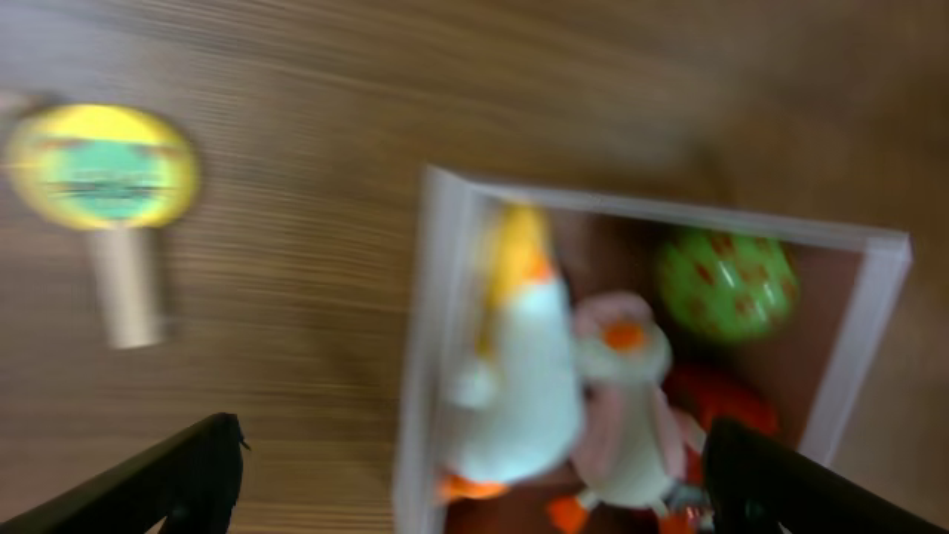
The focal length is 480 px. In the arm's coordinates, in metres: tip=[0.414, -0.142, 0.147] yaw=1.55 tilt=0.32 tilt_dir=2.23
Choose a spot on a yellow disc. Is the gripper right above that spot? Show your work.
Yellow disc: pixel (104, 169)
Spot straight below the gripper: (396, 257)
Offset right in the image ≈ -0.113 m
Offset up in the image ≈ 0.047 m
Image right, in the arm's axes = (cos(yaw), sin(yaw)) = (cos(1.55), sin(1.55)) = (0.021, 1.000)
Image up, in the arm's axes = (-sin(yaw), cos(yaw)) = (-1.000, 0.021)
Move = offset right × image right + offset up × image up = -0.113 × (0.021, 1.000) + 0.047 × (-1.000, 0.021) = (-0.049, -0.112) m
Goal = tip + move = (0.414, -0.142) + (-0.049, -0.112) = (0.365, -0.254) m
Length of the move = √((-0.049)² + (-0.112)²) = 0.122 m
Lined up (within 0.02 m)? 0.122 ≥ 0.02, so no
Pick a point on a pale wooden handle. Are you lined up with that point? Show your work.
Pale wooden handle: pixel (120, 246)
Spot straight below the gripper: (396, 257)
Offset right in the image ≈ -0.113 m
Offset up in the image ≈ 0.015 m
Image right, in the arm's axes = (cos(yaw), sin(yaw)) = (cos(1.55), sin(1.55)) = (0.021, 1.000)
Image up, in the arm's axes = (-sin(yaw), cos(yaw)) = (-1.000, 0.021)
Move = offset right × image right + offset up × image up = -0.113 × (0.021, 1.000) + 0.015 × (-1.000, 0.021) = (-0.017, -0.113) m
Goal = tip + move = (0.414, -0.142) + (-0.017, -0.113) = (0.397, -0.255) m
Length of the move = √((-0.017)² + (-0.113)²) = 0.114 m
Lined up (within 0.02 m)? 0.114 ≥ 0.02, so no
